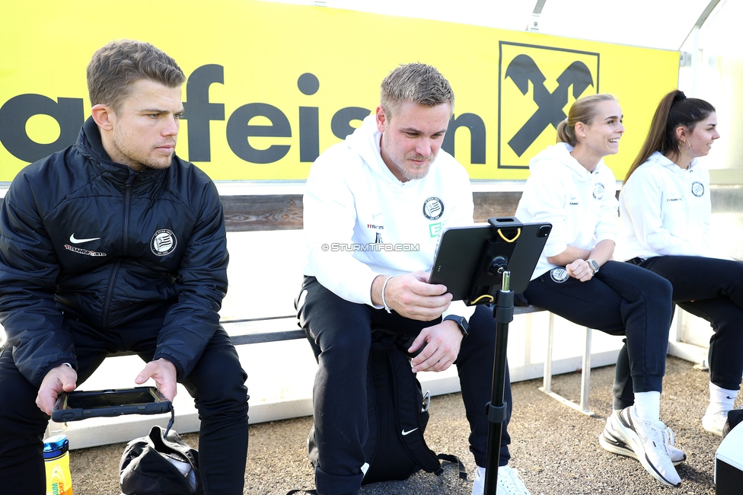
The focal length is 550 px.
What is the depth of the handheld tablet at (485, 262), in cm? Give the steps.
Endpoints: (429, 282), (551, 224)
Physical size ≈ 33.6 cm
Size in pixels = √((551 - 429)² + (282 - 224)²) = 135 px
Depth = focal length × physical size / size in pixels = 550 × 33.6 / 135 = 136.9 cm
